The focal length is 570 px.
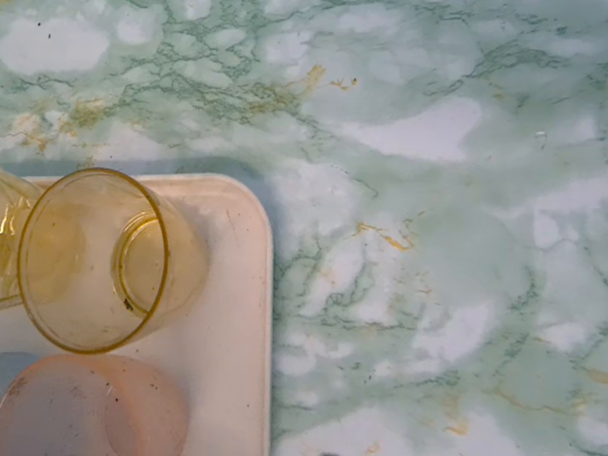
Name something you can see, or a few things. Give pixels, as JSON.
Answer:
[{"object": "pink glass", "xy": [87, 426]}]

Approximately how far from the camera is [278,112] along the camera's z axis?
0.309 metres

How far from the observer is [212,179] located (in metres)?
0.298

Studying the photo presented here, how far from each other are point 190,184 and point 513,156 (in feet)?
0.514

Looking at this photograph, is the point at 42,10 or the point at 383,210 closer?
the point at 383,210

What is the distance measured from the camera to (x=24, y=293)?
23.6cm

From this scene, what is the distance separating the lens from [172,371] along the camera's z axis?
0.303 metres

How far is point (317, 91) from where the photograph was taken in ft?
1.007

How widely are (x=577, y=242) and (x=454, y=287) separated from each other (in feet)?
0.178

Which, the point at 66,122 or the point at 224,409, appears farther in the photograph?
the point at 66,122

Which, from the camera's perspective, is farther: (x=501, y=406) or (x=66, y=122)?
(x=66, y=122)

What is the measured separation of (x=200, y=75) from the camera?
1.046ft

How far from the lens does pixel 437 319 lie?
0.288 meters

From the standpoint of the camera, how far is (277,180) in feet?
1.006

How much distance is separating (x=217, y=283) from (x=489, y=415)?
13.4 centimetres

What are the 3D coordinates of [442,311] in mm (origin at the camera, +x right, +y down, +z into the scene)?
(60, 34, 288)

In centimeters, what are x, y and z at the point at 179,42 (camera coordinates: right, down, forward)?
(-7.3, -10.4, 32.3)

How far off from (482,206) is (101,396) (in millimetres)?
189
